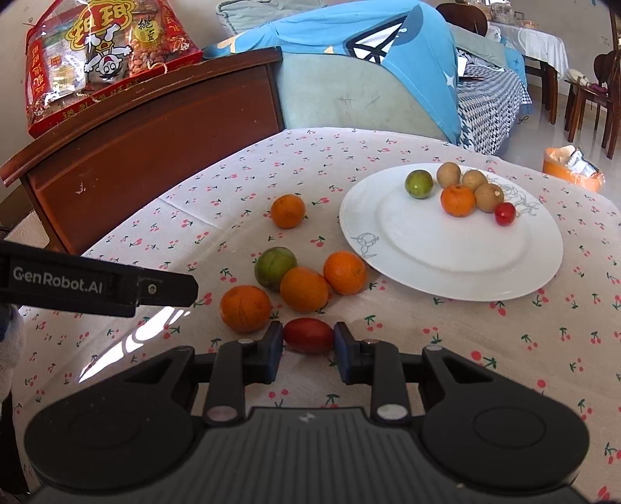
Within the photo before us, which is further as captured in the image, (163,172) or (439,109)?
(163,172)

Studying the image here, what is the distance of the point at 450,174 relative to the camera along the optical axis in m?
0.257

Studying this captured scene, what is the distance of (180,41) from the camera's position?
43.1 cm

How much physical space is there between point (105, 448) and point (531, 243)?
27.2 centimetres

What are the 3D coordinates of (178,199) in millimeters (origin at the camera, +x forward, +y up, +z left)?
(350, 81, 168)

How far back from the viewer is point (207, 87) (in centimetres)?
37.2

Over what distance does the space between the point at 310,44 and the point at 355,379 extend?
0.483 meters

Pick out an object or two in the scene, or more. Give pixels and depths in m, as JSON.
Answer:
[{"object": "red tomato", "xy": [307, 335], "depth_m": 0.142}, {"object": "green fruit", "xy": [274, 268], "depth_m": 0.196}]

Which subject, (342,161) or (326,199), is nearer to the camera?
(326,199)

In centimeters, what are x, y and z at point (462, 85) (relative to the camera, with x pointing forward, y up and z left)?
(57.2, 46.0, -41.0)

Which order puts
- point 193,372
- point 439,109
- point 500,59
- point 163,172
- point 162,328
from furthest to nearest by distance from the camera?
1. point 500,59
2. point 163,172
3. point 439,109
4. point 162,328
5. point 193,372

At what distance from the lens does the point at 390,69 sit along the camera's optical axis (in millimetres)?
326

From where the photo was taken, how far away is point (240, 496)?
0.034m

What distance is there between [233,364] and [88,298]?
0.056m

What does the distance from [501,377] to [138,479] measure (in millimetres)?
87

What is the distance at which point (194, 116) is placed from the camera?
14.92 inches

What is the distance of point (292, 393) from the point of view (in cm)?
14.7

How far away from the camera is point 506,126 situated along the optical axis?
820 millimetres
